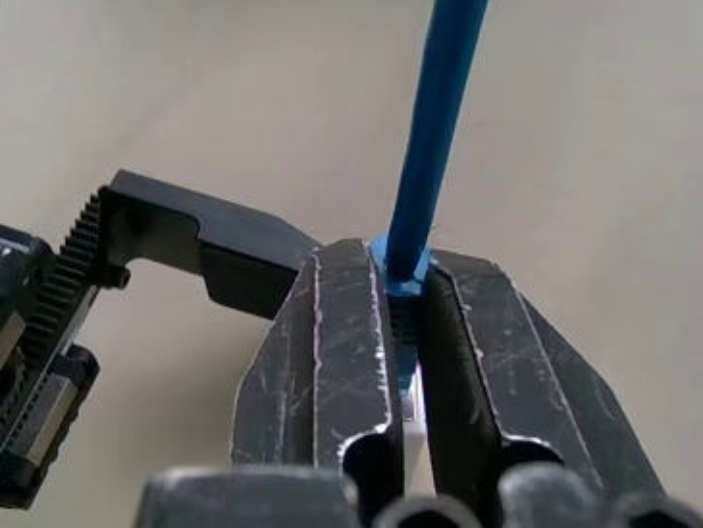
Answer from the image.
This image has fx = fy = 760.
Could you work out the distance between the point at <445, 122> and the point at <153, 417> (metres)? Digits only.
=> 0.130
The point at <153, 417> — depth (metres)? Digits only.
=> 0.185
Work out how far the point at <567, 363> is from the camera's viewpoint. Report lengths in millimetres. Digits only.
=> 73
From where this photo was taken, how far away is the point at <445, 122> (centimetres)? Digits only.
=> 8.1
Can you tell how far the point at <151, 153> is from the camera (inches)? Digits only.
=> 9.1
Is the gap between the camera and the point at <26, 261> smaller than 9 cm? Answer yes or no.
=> no
